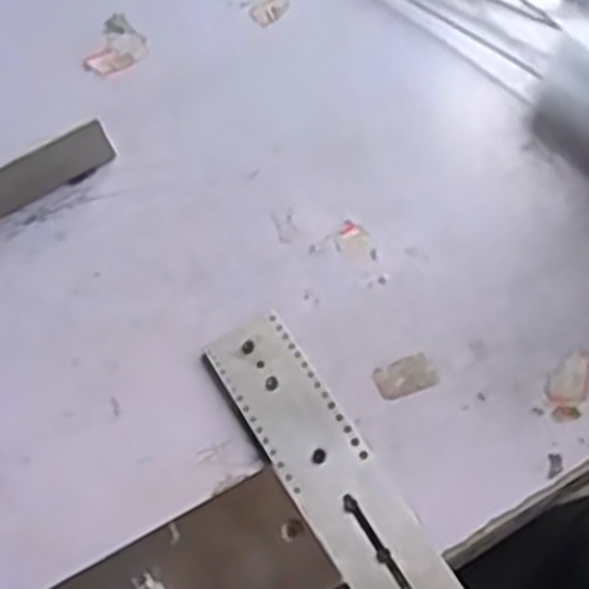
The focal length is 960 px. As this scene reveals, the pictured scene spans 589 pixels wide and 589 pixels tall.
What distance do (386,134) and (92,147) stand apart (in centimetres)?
20.5

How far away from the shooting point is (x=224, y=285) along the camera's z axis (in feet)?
1.997

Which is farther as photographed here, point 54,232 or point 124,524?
point 54,232

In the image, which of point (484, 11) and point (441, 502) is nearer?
point (441, 502)

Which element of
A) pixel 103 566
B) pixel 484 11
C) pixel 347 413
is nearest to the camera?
pixel 103 566

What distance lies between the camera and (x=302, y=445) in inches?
21.20

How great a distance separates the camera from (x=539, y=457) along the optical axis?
0.528 metres

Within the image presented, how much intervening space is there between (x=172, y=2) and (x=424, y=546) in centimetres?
48.5

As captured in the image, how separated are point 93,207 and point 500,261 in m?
0.276

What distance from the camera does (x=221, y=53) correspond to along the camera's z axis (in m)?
0.740

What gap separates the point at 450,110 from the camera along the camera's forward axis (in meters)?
0.682

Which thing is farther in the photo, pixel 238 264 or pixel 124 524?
pixel 238 264

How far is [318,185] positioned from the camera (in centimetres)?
65.4

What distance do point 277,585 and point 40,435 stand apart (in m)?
0.175

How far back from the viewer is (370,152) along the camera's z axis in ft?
2.185

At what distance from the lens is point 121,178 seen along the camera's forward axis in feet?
2.225

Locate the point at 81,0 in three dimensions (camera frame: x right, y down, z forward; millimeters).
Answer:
(-170, -234, 788)

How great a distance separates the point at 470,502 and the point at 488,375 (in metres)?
0.081

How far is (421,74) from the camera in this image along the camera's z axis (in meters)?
0.703

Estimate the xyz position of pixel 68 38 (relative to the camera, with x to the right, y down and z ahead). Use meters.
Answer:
(-0.175, -0.198, 0.764)

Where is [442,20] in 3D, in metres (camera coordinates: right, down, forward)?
(0.110, -0.203, 0.728)

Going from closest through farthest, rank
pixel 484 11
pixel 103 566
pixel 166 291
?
pixel 103 566 < pixel 166 291 < pixel 484 11

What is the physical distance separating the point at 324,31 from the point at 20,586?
455 mm
